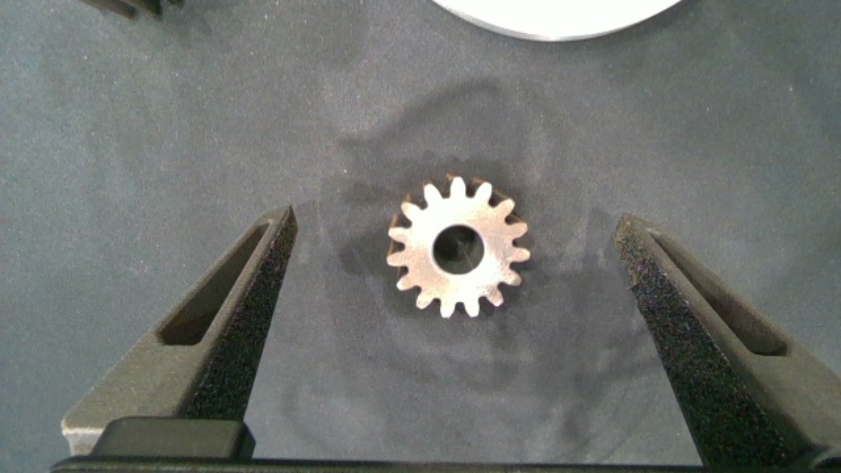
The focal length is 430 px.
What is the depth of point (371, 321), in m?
0.155
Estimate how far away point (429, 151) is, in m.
0.142
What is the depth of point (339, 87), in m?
0.138
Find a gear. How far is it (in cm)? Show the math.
Position in the image: (454, 254)
Edges: (390, 247), (521, 247)
Apparent span = 521 - 390 = 131 px
Actual span ≈ 4.1 cm
Depth = focal length * actual span / apparent span = 430 * 4.1 / 131 = 13.5 cm
